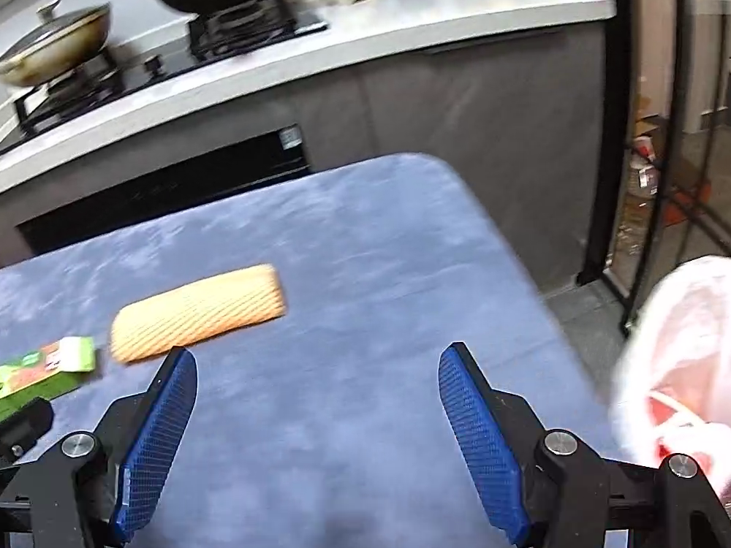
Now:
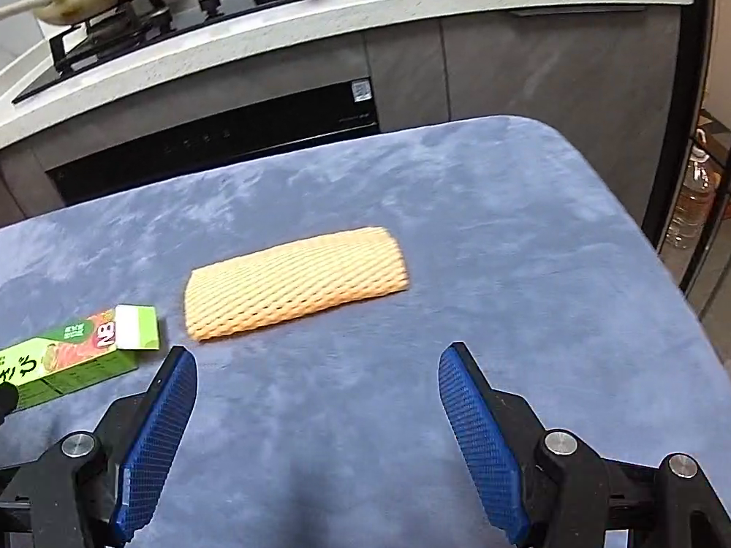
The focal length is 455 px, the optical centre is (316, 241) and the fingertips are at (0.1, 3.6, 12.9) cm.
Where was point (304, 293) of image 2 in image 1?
[200, 321]
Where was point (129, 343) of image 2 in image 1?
[71, 366]
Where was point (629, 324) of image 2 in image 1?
[479, 334]
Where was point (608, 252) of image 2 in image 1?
[467, 271]
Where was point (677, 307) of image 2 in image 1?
[531, 316]
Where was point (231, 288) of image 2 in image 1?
[148, 320]
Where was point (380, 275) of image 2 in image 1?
[259, 304]
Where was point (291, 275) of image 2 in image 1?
[192, 307]
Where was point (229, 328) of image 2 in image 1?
[144, 352]
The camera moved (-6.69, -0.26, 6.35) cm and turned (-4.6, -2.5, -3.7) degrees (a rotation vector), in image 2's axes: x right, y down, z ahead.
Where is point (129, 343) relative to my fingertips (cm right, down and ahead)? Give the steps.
Match in image 1: (71, 366)
Lens distortion: too large to triangulate
Depth by eye ≈ 25.2 cm
Right of the camera ≈ -11.2 cm
Down from the camera ≈ 6.1 cm
Offset = (right, down, depth) - fingertips = (-11.2, 6.1, 25.2) - (0.1, 3.6, 12.9) = (-11.3, 2.5, 12.3) cm
If I closed now, would that point be between the fingertips? no
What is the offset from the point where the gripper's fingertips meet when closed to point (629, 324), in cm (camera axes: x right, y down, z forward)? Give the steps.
Match in image 1: (479, 334)
Lens distortion: too large to triangulate
Depth by eye ≈ 21.3 cm
Right of the camera ≈ 18.0 cm
Down from the camera ≈ 4.8 cm
Offset = (right, down, depth) - fingertips = (18.0, 4.8, 21.3) - (0.1, 3.6, 12.9) = (17.9, 1.2, 8.4) cm
If I closed now, would that point be between the fingertips? no
